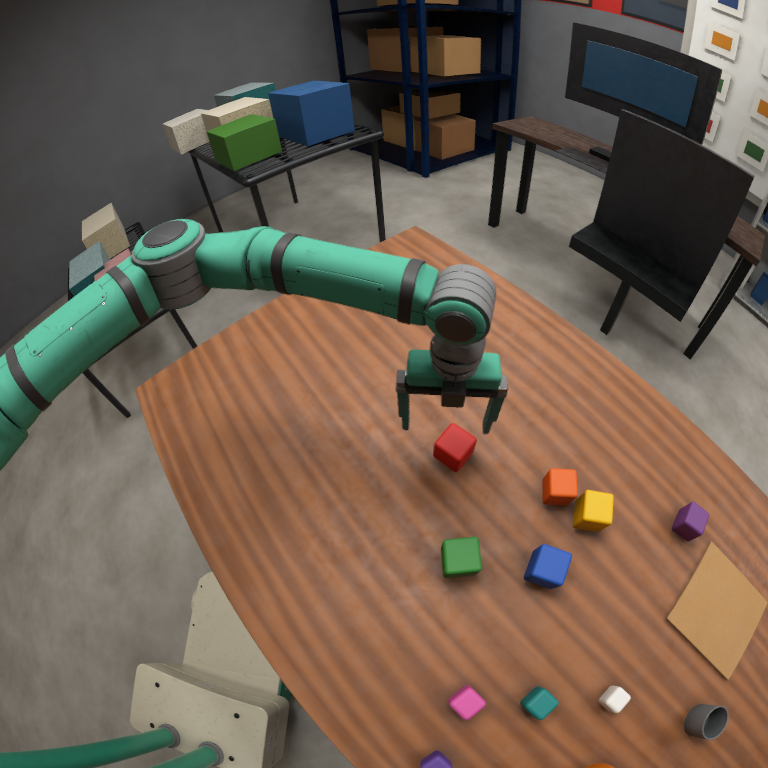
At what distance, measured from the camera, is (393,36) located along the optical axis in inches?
95.85

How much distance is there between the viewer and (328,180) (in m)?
3.169

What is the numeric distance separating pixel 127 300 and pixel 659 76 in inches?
86.28

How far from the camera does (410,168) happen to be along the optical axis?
3122 mm

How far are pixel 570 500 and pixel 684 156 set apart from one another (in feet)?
5.048

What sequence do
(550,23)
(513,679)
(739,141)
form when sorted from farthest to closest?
1. (550,23)
2. (739,141)
3. (513,679)

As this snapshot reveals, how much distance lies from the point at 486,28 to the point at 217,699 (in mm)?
4989

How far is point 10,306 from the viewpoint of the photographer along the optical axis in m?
2.251

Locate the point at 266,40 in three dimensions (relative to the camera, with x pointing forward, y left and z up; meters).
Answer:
(2.325, 1.043, 3.049)

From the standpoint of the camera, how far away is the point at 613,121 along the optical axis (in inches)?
101.19

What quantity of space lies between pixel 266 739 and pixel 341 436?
2.814ft

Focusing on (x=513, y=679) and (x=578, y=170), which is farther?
(x=578, y=170)

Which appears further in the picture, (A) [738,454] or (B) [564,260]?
(B) [564,260]

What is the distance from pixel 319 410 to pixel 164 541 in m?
1.188

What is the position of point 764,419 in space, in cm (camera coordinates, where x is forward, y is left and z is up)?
(145.7, -223.8, -20.9)

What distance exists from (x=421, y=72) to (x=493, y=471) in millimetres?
3011

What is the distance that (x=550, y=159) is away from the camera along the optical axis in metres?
3.345

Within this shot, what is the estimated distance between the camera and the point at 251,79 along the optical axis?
2.537 meters

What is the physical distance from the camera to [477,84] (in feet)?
10.376

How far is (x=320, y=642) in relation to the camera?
53.8 centimetres

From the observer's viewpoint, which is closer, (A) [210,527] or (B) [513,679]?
(B) [513,679]

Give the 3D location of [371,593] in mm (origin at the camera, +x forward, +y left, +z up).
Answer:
(586, 21, -356)

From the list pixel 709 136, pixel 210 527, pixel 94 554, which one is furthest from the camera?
pixel 709 136
